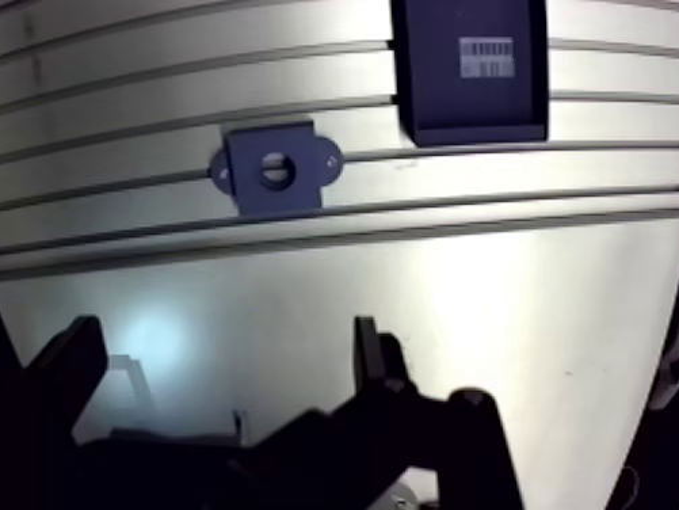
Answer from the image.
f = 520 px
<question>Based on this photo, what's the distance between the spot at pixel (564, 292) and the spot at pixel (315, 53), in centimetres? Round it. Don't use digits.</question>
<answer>thirty-five centimetres</answer>
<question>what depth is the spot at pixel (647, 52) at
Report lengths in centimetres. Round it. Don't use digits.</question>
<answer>forty-three centimetres</answer>
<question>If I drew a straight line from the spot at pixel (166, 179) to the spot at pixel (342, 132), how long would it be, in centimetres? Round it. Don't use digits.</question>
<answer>seventeen centimetres</answer>
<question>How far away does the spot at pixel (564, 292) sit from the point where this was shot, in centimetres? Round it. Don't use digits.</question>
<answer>fifty-two centimetres</answer>
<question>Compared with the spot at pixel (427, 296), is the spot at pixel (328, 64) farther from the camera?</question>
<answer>no</answer>
